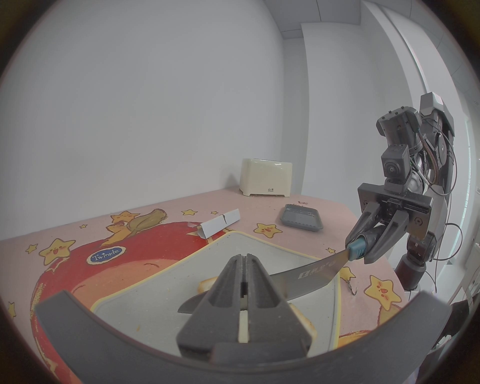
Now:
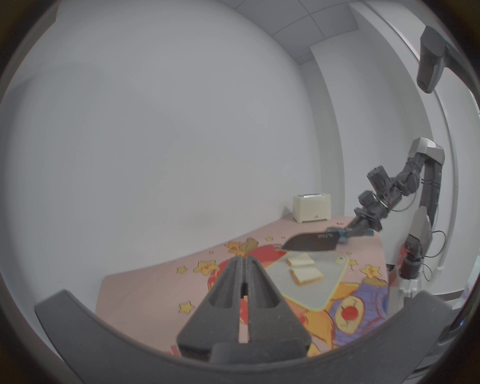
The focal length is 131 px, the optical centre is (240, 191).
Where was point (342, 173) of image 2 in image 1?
[304, 154]
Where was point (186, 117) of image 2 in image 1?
out of view
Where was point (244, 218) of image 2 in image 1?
[157, 176]
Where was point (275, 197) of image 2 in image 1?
[217, 157]
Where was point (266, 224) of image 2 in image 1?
[197, 192]
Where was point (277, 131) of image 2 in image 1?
[236, 77]
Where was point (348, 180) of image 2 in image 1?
[309, 162]
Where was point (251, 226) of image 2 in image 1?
[169, 192]
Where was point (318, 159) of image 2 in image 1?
[280, 134]
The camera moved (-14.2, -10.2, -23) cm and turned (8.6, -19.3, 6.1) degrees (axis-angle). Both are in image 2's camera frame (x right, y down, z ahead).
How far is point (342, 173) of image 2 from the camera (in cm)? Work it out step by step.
Match in image 1: (304, 154)
Lens distortion: too large to triangulate
Estimated depth: about 125.7 cm
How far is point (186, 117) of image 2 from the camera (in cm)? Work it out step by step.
Match in image 1: out of view, so can't triangulate
Estimated depth: about 46.0 cm
